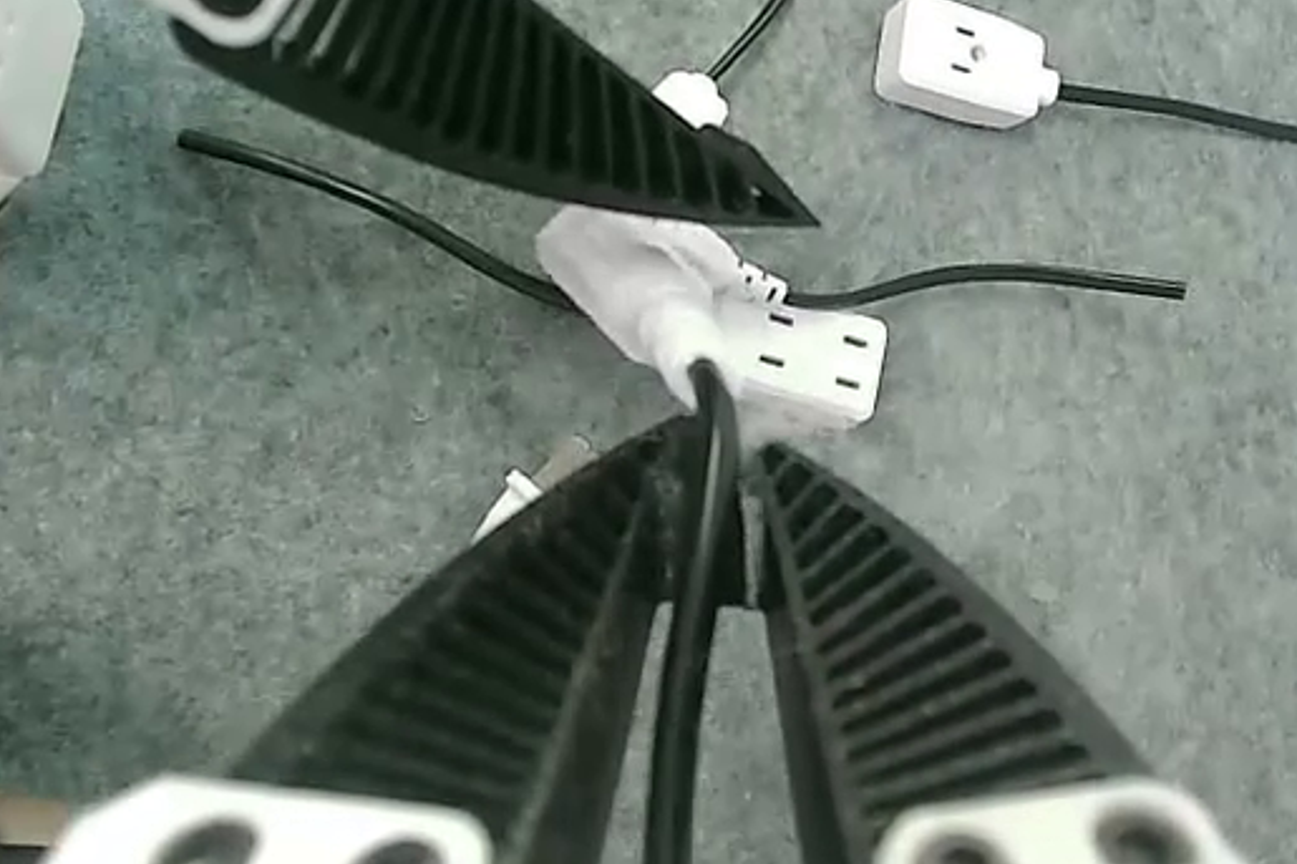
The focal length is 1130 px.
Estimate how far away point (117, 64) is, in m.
0.272
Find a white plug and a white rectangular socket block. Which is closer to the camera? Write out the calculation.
White plug: at (955, 61), depth ≈ 34.0 cm
White rectangular socket block: at (809, 363), depth ≈ 30.4 cm
Depths: 30.4 < 34.0
Closer: white rectangular socket block
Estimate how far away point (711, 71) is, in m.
0.325
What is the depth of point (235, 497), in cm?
26.6
